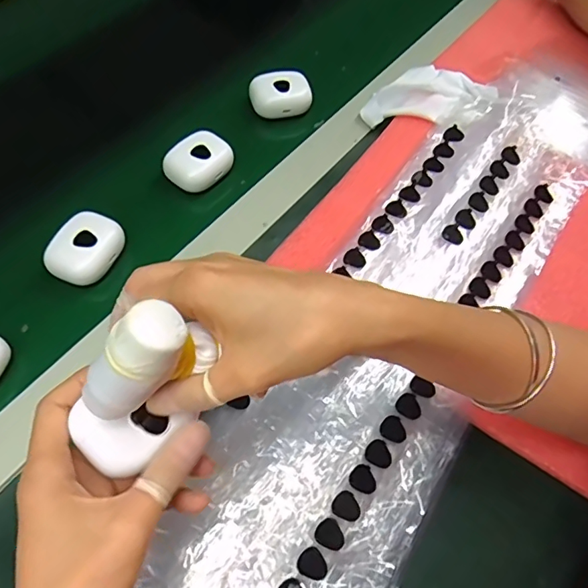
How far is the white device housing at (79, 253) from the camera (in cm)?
39.1
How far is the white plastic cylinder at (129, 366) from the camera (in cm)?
19.7
